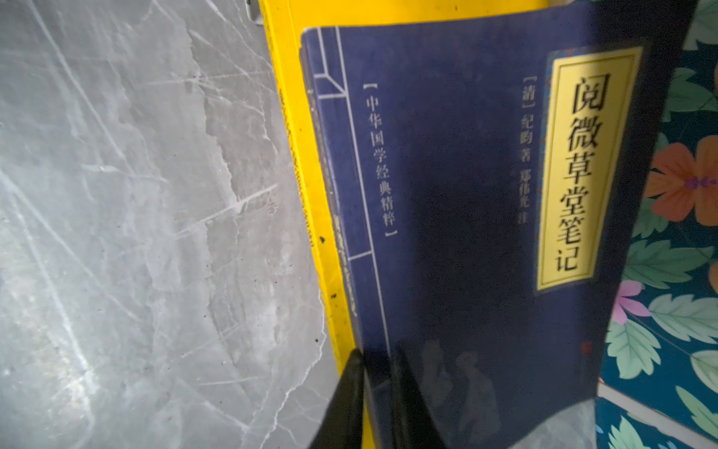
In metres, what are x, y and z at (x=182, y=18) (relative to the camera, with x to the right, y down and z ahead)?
(-0.086, -0.085, 0.114)

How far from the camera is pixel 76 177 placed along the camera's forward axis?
4.11 inches

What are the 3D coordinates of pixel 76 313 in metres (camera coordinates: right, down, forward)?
(-0.126, 0.038, 0.108)

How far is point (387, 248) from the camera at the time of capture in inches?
3.62

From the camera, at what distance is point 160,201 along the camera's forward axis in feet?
0.383

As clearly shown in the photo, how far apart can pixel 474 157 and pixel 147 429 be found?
190 mm

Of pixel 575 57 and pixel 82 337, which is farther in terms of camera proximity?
pixel 82 337

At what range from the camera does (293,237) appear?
0.143 meters

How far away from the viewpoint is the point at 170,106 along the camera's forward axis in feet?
0.377

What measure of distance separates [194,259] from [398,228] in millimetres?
104

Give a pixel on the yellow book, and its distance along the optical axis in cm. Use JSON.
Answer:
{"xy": [303, 155], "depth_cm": 9.2}

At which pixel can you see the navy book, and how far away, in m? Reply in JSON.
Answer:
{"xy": [466, 194], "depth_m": 0.095}

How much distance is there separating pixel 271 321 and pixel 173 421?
6.2cm

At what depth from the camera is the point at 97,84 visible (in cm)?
10.5

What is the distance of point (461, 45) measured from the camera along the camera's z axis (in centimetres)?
8.1

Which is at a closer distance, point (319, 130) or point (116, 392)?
point (319, 130)

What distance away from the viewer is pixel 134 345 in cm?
11.7

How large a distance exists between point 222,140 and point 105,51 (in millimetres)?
51

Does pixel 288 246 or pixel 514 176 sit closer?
pixel 514 176
